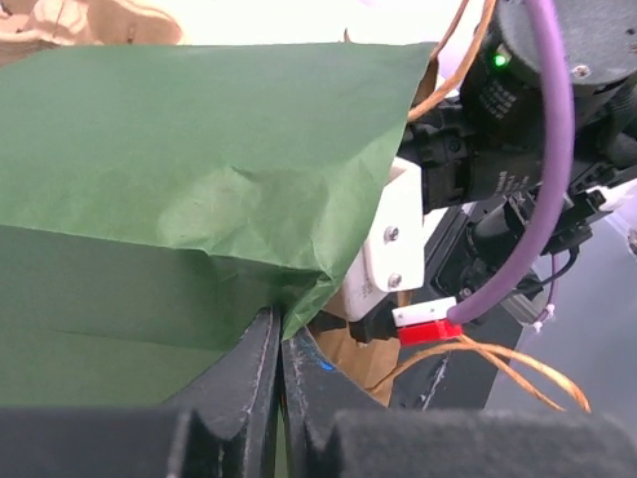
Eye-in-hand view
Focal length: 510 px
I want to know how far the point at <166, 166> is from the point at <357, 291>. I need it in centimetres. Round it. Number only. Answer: 8
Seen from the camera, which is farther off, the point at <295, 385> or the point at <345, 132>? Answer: point at <345, 132>
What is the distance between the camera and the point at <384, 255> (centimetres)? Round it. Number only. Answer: 18
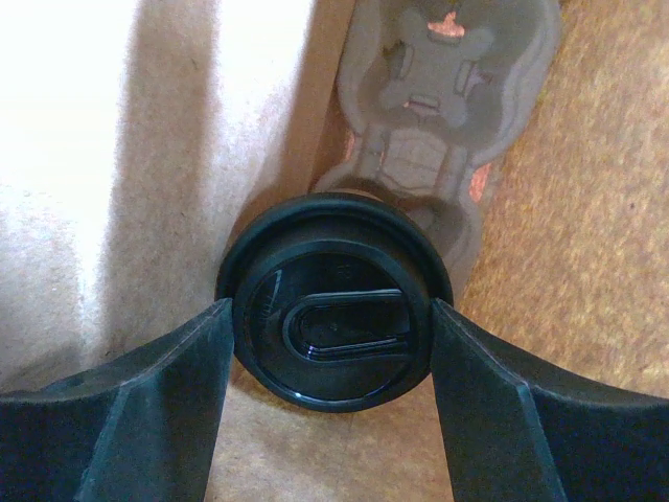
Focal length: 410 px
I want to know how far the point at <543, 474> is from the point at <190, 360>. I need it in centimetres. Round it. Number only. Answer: 7
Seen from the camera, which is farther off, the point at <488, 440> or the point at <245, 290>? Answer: point at <245, 290>
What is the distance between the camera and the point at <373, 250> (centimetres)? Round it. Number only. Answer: 13
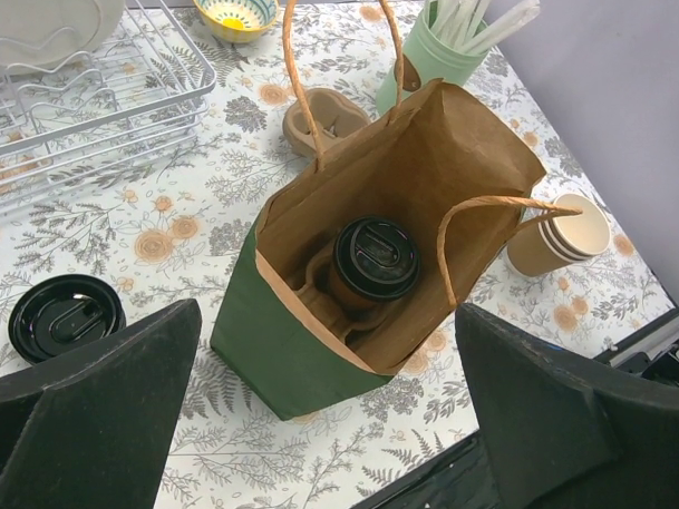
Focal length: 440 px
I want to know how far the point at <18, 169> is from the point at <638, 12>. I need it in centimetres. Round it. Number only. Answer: 90
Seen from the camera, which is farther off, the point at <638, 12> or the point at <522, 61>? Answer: point at <522, 61>
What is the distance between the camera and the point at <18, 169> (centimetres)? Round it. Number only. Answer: 47
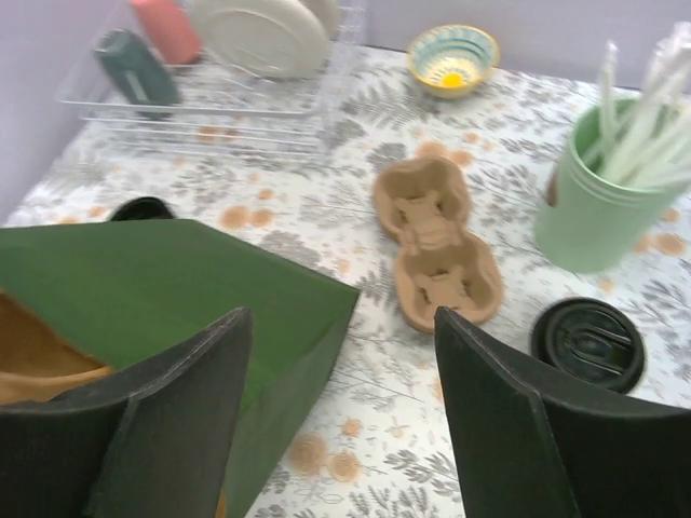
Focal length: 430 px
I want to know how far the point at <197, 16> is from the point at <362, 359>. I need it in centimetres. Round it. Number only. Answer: 50
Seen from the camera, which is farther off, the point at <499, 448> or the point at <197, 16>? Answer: point at <197, 16>
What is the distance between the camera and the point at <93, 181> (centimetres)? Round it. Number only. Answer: 68
